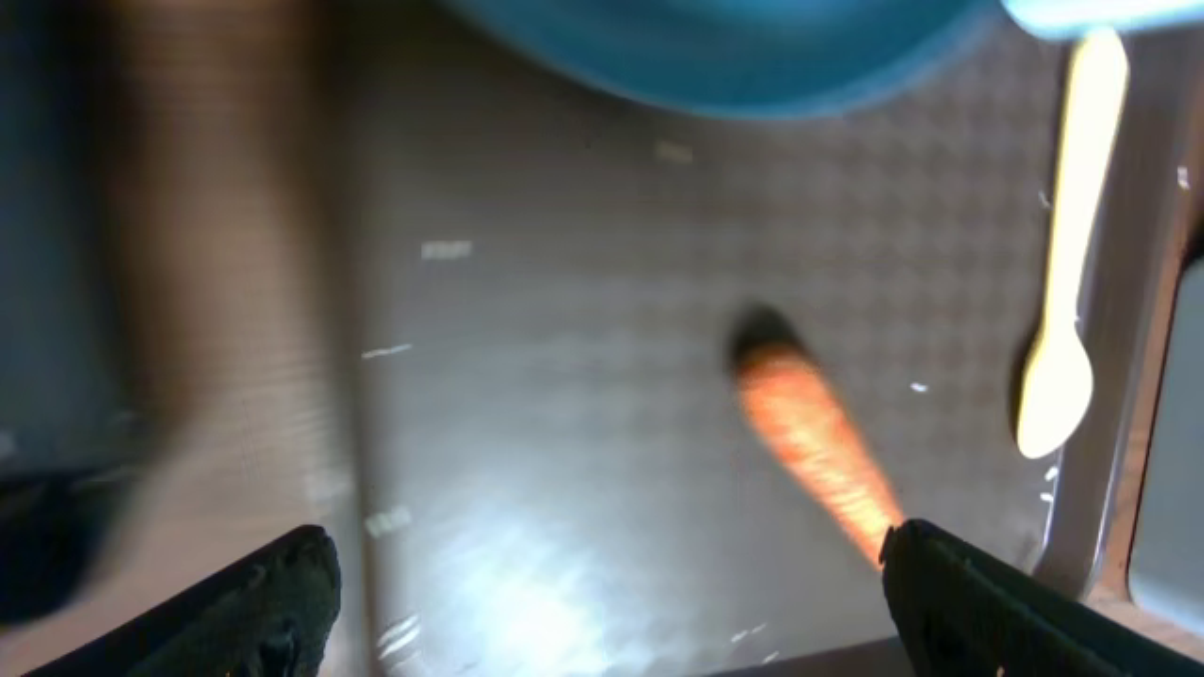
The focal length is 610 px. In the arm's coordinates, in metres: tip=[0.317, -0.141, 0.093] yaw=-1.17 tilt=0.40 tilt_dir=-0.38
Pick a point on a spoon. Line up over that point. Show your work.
Spoon: pixel (1056, 392)
Spot straight below the gripper: (511, 393)
Gap right in the picture ≈ 0.218 m
Gap up in the picture ≈ -0.011 m
Picture right, in the arm's axes = (cos(yaw), sin(yaw)) = (cos(-1.17), sin(-1.17)) = (0.390, -0.921)
Picture up, in the arm's axes = (-sin(yaw), cos(yaw)) = (0.921, 0.390)
Move = gap right * picture right + gap up * picture up = 0.218 * (0.390, -0.921) + (-0.011) * (0.921, 0.390) = (0.075, -0.205) m
New position = tip + move = (0.317, -0.141) + (0.075, -0.205) = (0.392, -0.346) m
Distance to move = sqrt(0.075^2 + (-0.205)^2) = 0.218 m
Lined up already (within 0.02 m)? 0.218 >= 0.02, so no
